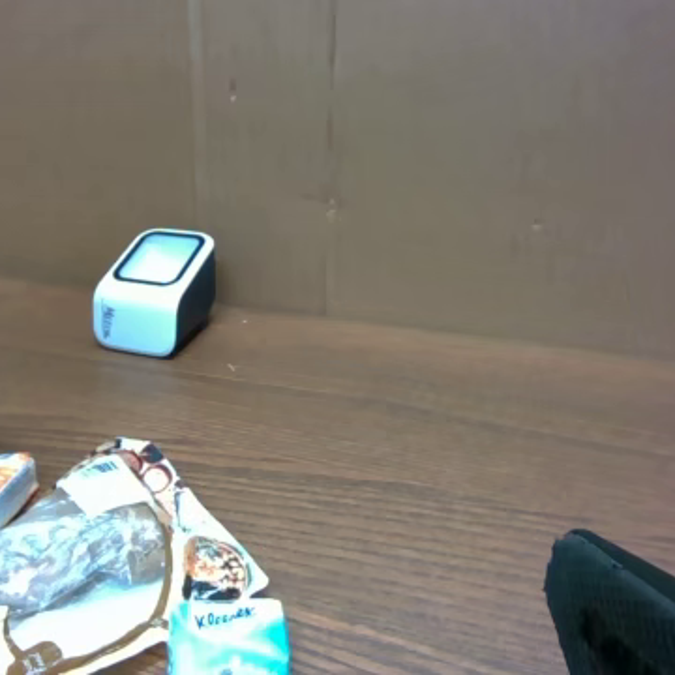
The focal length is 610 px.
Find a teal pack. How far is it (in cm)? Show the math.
Pixel: (225, 634)
Edge pixels: (169, 636), (285, 636)
Apparent size = 285 - 169 = 116 px
Actual size ~ 5.1 cm
Depth = focal length * actual size / apparent size = 610 * 5.1 / 116 = 26.8 cm
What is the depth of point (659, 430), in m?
0.454
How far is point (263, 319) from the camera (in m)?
0.654
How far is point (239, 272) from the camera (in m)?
0.676
